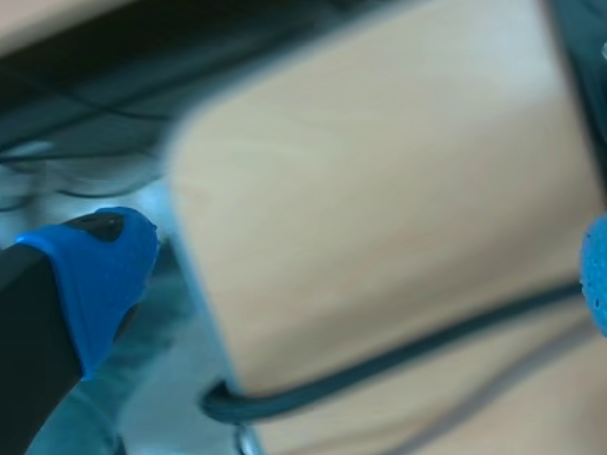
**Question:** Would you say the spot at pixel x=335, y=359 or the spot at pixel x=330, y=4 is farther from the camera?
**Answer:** The spot at pixel x=330, y=4

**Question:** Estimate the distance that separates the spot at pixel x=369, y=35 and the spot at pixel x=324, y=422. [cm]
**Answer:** 23.0 centimetres

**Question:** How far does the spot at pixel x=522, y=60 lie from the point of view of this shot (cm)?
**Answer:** 29.3 centimetres

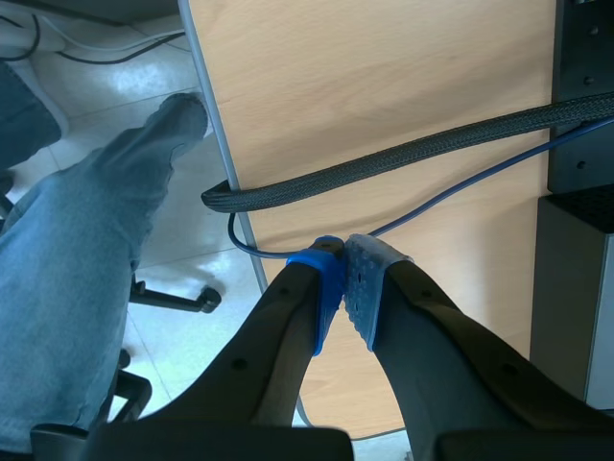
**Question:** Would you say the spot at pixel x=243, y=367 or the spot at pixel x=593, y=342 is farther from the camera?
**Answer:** The spot at pixel x=593, y=342

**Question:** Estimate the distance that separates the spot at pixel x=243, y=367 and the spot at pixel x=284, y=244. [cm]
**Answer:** 24.3 centimetres

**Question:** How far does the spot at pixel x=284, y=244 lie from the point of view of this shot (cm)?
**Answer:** 31.0 centimetres

